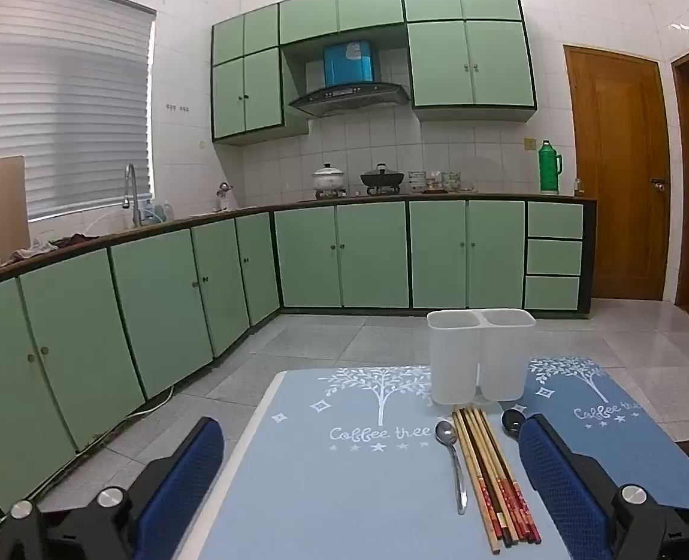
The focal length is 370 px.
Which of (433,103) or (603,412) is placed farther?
(433,103)

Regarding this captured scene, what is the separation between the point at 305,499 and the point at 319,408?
182 mm

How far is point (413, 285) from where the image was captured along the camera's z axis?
233.0cm

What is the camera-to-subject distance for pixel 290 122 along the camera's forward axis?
2.541 metres

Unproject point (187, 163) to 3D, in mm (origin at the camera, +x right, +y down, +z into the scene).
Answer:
(-1145, -857, 2409)

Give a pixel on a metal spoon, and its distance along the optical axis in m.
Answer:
(453, 460), 0.375 m

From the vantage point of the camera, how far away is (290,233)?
250.3 centimetres

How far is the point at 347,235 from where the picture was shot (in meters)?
2.383

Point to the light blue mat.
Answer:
(341, 535)

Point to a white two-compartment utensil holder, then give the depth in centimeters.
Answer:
(480,356), 47.5 centimeters

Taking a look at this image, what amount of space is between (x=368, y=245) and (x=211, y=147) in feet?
4.937

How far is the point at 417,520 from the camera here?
0.298 meters

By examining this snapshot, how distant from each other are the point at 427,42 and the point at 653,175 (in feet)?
6.560

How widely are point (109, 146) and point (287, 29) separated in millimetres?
1487

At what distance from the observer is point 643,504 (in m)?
0.049

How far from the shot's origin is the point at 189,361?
1.673m

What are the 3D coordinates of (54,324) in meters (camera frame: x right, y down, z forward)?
(-1.037, 0.129, 1.000)

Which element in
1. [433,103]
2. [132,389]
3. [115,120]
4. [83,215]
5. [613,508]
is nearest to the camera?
[613,508]

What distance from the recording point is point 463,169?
255.1 centimetres

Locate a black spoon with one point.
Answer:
(513,422)

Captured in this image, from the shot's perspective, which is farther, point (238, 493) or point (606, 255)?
point (606, 255)
